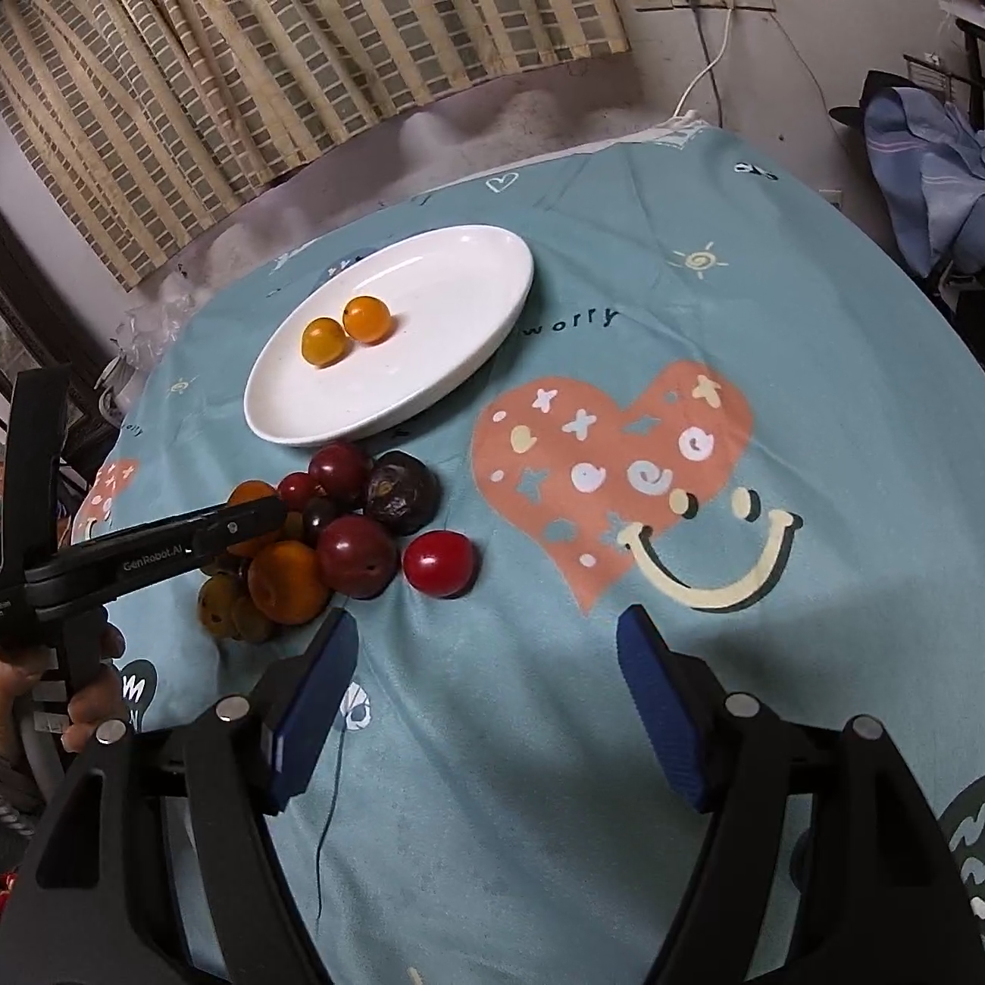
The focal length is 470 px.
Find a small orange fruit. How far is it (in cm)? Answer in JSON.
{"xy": [367, 320], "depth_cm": 34.0}
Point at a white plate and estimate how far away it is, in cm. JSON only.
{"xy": [456, 285], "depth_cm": 35.8}
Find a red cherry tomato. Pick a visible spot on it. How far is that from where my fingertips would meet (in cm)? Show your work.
Where the fingertips would meet: pixel (494, 623), depth ~ 12.9 cm
Red cherry tomato: pixel (439, 562), depth ~ 20.7 cm
Ahead = object depth - fingertip depth = 20.7 - 12.9 = 7.8 cm
Right of the fingertips ~ -2.4 cm
Down from the fingertips ~ -0.6 cm
Straight-line distance = sqrt(ahead**2 + right**2 + down**2) = sqrt(7.8**2 + (-2.4)**2 + (-0.6)**2) = 8.2 cm
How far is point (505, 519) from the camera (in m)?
0.23
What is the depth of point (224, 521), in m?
0.19
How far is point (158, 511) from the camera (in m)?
0.37
